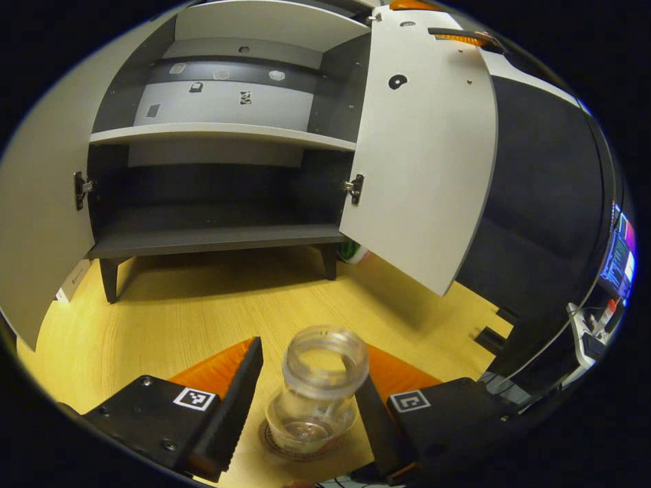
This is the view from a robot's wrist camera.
Operator: From the wooden table near (177, 321), how far is the cabinet near (212, 235)? Use centimetres.
Robot: 16.8
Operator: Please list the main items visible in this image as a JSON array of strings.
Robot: ["cabinet with open doors", "clear plastic container", "gripper fingers", "wooden surface", "lit screen"]
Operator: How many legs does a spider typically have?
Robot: A spider typically has eight legs.
Operator: Next: the cabinet near (212, 235) or pixel (325, 85), which is closer to the camera?
Robot: cabinet near (212, 235)
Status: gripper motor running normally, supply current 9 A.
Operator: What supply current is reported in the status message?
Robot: 9 A
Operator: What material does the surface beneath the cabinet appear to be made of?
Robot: It appears to be made of light-coloured wood.
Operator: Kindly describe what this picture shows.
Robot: A gripper is positioned around a clear container on a light wooden surface, in front of a small grey and white cabinet with its doors open.
Operator: If you stretched a string from pixel (236, 198) straight to pixel (267, 239), how long would it be? Use centimetres.
Robot: 24.7
